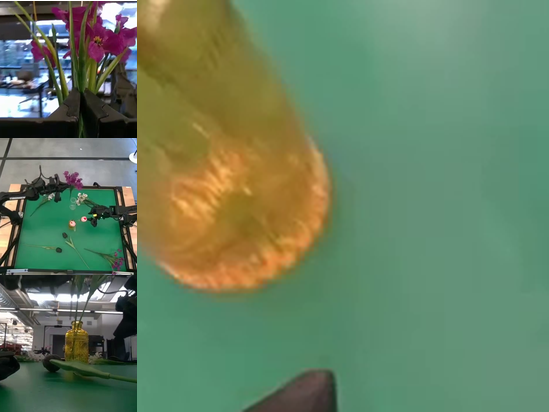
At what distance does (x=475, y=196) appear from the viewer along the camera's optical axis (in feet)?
0.79

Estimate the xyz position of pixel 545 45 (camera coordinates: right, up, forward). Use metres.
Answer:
(0.071, 0.056, 0.263)

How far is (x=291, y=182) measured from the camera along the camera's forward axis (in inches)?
9.06

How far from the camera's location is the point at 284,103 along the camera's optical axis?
22.3cm

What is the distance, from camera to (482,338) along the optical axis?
213 millimetres

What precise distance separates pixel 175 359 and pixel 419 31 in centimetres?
14.5

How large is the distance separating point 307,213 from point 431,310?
0.164 ft

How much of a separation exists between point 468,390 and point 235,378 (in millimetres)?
72

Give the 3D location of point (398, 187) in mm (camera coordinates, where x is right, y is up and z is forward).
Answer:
(19, 6, 250)

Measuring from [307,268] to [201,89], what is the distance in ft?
0.25

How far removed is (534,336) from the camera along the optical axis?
0.21 metres

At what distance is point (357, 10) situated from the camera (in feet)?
0.98

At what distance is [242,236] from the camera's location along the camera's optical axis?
0.23 metres

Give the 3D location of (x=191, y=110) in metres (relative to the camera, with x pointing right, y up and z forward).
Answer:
(-0.035, 0.022, 0.191)

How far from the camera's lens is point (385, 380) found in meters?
0.22

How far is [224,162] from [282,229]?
0.119 feet

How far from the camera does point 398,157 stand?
257mm

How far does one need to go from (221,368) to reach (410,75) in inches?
4.75
